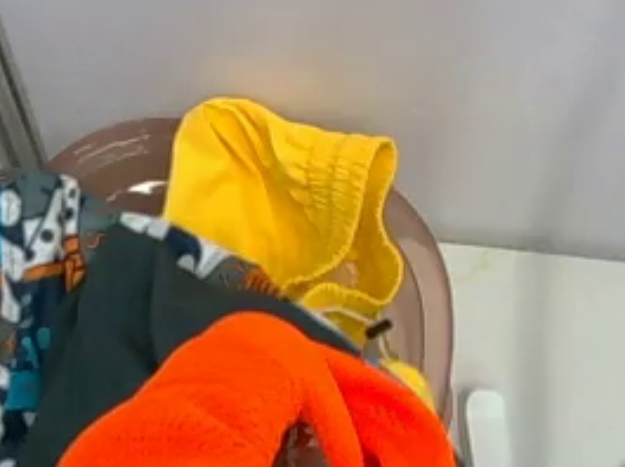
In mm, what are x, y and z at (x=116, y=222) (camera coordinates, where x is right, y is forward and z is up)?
(-139, 647, 8)

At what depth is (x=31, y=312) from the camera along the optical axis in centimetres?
62.7

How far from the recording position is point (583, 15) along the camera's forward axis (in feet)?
1.983

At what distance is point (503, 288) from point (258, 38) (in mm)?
283

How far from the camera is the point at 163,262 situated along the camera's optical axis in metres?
0.604

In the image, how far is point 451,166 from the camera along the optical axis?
728 millimetres

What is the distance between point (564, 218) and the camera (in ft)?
2.467

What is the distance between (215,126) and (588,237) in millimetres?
320

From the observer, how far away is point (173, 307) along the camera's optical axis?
0.561 metres

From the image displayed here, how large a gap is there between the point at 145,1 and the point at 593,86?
316 millimetres

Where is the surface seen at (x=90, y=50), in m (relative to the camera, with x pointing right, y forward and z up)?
(-0.168, 0.697, 0.137)

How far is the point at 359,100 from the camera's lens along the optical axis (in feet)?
2.270

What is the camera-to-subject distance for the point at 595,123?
26.43 inches

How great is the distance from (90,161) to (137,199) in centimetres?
4.8

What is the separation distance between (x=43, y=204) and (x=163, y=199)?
110mm

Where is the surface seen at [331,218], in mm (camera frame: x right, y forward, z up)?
(12, 650, 11)

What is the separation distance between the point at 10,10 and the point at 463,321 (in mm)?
418

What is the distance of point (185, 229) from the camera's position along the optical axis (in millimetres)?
656
